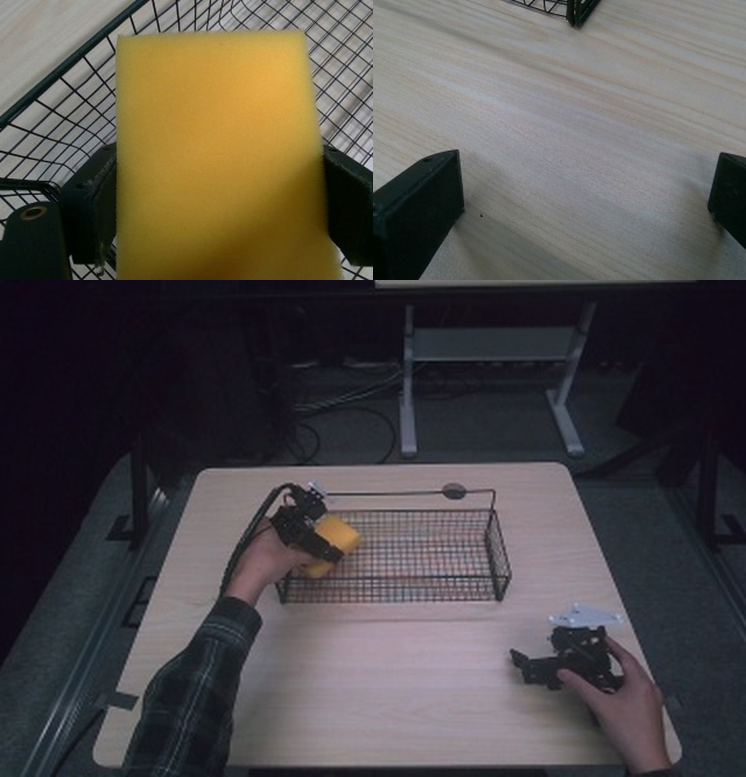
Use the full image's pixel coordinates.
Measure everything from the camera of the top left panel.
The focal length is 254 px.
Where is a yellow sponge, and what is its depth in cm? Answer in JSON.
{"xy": [215, 153], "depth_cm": 8.0}
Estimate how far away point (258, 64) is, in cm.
8.4
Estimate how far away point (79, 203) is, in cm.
6.4
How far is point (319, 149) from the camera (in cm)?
8.3
